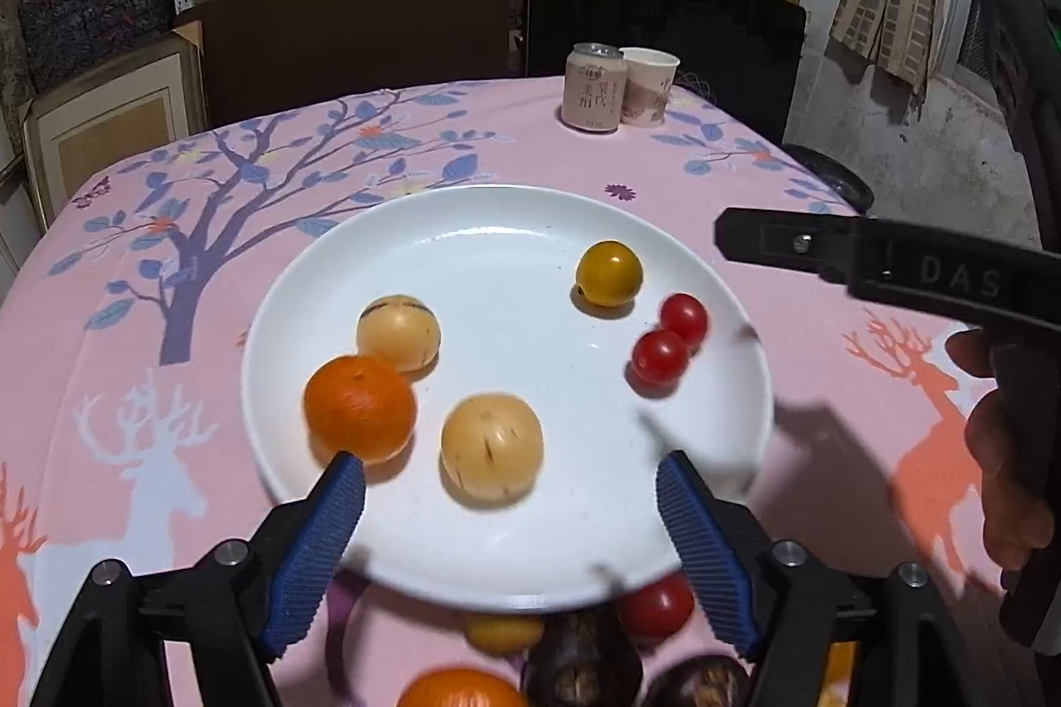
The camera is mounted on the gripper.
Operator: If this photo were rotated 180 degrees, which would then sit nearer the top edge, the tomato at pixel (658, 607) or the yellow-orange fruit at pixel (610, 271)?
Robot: the tomato
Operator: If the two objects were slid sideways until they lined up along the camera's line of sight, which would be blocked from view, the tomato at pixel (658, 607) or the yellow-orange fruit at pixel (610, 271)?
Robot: the yellow-orange fruit
